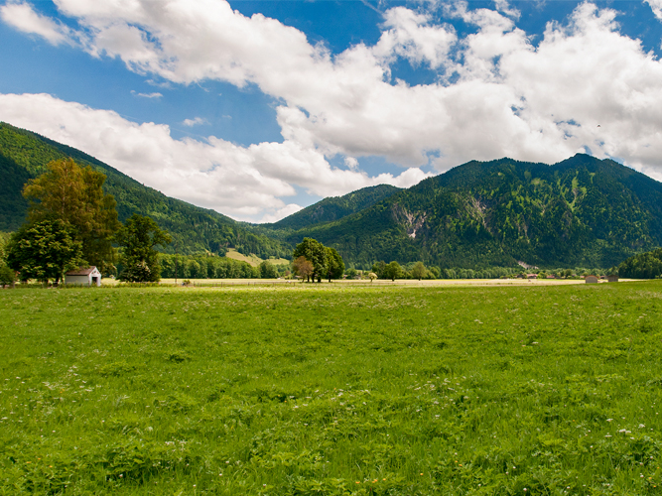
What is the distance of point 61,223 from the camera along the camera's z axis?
6525 cm

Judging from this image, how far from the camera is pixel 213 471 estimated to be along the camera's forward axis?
7.24 metres

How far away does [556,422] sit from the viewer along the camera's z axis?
8168mm

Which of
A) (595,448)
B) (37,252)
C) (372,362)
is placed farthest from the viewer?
(37,252)

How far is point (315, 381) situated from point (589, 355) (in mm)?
10815

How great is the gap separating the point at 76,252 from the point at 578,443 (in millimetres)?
74183

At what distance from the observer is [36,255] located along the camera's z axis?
6290 centimetres

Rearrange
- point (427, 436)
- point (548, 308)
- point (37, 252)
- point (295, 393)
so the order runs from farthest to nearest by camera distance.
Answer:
point (37, 252) → point (548, 308) → point (295, 393) → point (427, 436)

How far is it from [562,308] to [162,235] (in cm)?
7494

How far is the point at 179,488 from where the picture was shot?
665 centimetres

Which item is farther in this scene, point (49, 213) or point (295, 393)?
point (49, 213)

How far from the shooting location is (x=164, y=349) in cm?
1855

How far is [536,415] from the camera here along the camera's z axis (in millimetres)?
8741

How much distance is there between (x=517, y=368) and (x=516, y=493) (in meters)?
8.25

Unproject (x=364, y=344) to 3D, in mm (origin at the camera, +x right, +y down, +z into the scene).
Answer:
(1788, 4826, 18878)

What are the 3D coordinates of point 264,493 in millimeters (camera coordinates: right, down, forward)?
(-1030, 3978, 6310)

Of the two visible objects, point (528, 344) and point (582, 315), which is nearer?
point (528, 344)

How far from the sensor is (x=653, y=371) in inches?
451

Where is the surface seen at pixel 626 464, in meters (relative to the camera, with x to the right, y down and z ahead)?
(5.11, 3.74, 6.10)

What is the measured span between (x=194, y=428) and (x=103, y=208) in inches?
2990

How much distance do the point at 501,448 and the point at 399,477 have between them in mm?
2183

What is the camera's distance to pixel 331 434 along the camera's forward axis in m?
8.46

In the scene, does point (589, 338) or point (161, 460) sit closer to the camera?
point (161, 460)
